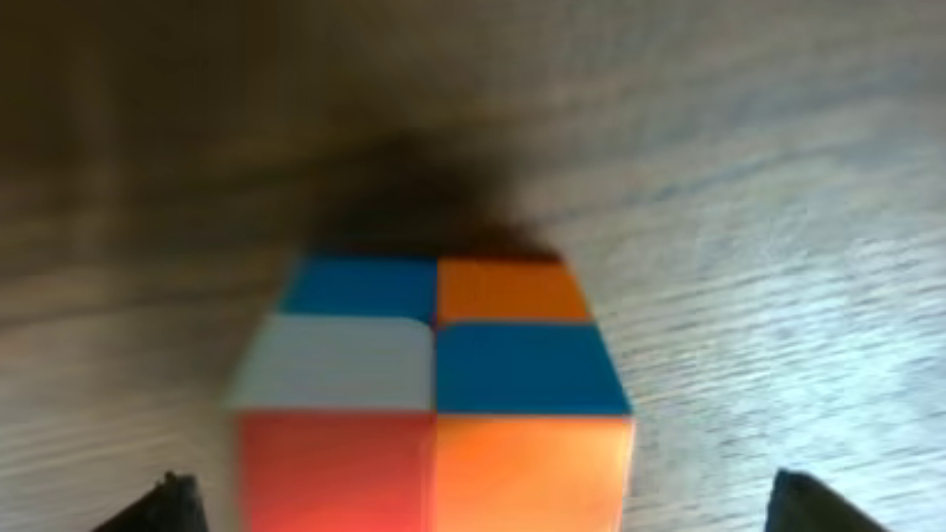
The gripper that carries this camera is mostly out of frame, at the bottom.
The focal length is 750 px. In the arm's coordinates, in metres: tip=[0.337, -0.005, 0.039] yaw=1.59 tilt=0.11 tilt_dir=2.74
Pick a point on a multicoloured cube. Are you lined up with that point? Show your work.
Multicoloured cube: at (431, 405)
Spot straight below the gripper: (465, 520)
Gap right in the picture ≈ -0.005 m
Gap up in the picture ≈ 0.016 m
Picture right, in the arm's axes = (cos(yaw), sin(yaw)) = (cos(1.59), sin(1.59)) = (-0.019, 1.000)
Picture up, in the arm's axes = (-sin(yaw), cos(yaw)) = (-1.000, -0.019)
Move = gap right · picture right + gap up · picture up = -0.005 · (-0.019, 1.000) + 0.016 · (-1.000, -0.019) = (-0.016, -0.005) m
New position = tip + move = (0.337, -0.005) + (-0.016, -0.005) = (0.321, -0.010) m
Distance to move = √((-0.016)² + (-0.005)²) = 0.017 m
Lined up (within 0.02 m)? 0.017 < 0.02, so yes
